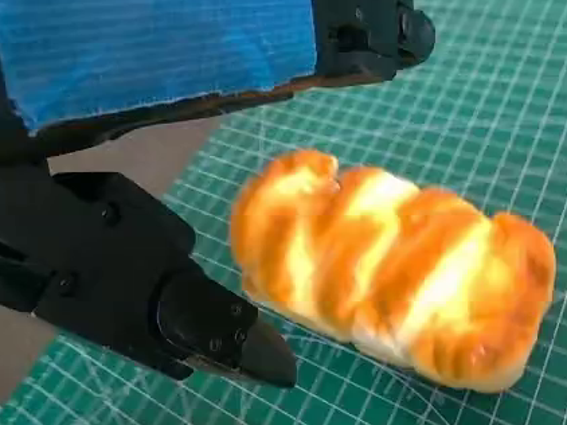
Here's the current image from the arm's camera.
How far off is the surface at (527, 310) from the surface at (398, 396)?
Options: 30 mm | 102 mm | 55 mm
55 mm
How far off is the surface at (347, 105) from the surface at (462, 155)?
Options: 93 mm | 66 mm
66 mm
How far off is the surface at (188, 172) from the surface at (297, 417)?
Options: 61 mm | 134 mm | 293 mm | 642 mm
134 mm
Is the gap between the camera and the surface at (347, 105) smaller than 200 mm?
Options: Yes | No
No
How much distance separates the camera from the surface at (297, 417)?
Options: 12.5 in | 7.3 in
7.3 in
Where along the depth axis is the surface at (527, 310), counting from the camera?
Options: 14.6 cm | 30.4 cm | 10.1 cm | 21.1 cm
14.6 cm
